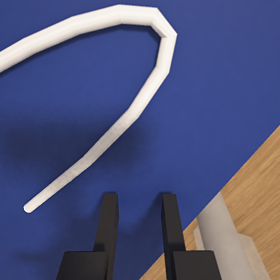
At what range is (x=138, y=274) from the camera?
7.80 inches

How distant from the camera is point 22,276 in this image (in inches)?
7.85

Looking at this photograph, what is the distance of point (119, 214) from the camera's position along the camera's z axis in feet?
0.498

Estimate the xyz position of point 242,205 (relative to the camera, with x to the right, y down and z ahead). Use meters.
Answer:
(0.745, 0.474, 1.539)

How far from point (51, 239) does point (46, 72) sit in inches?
5.13

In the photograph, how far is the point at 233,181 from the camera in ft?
4.636

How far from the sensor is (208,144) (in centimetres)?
11.9

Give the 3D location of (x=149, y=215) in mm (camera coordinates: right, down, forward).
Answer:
(7, 54, 152)

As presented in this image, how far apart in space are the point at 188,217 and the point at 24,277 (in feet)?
0.537

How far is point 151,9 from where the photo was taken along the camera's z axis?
0.261 feet

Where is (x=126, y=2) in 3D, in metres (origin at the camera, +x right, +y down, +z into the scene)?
(-0.005, -0.053, 0.083)

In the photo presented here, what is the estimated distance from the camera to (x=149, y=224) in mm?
158

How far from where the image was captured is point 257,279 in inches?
56.33

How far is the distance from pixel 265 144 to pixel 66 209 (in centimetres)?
135.6

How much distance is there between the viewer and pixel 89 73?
0.321 ft
